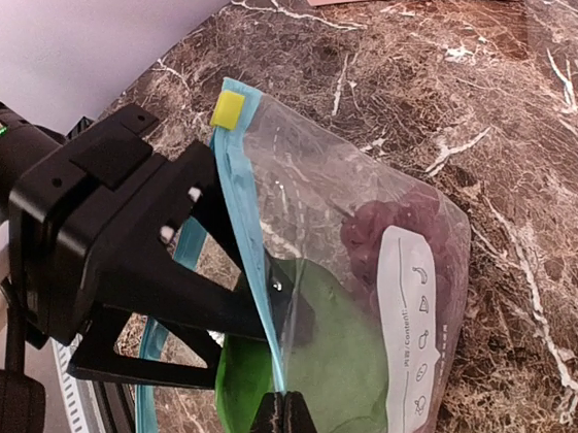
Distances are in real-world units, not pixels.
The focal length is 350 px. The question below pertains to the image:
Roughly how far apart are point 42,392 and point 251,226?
3.28 inches

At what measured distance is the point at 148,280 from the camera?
8.3 cm

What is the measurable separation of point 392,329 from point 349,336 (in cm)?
2.4

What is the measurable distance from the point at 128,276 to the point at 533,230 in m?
0.252

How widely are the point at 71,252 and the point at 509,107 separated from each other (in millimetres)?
317

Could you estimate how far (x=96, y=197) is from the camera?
81 millimetres

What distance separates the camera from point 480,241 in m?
0.227

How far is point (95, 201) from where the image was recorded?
0.080 metres

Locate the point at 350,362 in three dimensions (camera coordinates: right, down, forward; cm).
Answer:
(2.3, 5.4, 12.2)

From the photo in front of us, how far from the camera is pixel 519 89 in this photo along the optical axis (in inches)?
10.01

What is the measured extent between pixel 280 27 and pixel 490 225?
14.29 inches

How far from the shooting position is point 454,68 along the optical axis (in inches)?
11.43

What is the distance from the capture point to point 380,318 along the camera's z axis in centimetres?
13.7

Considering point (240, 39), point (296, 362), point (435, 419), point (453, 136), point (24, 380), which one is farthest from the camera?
point (240, 39)

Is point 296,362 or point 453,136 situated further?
point 453,136

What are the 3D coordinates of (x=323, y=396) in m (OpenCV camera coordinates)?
(0.012, 0.062, 0.111)

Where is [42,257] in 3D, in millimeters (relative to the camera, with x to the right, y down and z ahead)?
(-66, 10, 79)

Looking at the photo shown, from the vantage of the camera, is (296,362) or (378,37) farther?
(378,37)

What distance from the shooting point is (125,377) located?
0.129m

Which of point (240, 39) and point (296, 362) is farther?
point (240, 39)

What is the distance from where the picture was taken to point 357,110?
31.8cm

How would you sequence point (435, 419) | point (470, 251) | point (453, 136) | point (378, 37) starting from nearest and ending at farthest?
1. point (435, 419)
2. point (470, 251)
3. point (453, 136)
4. point (378, 37)
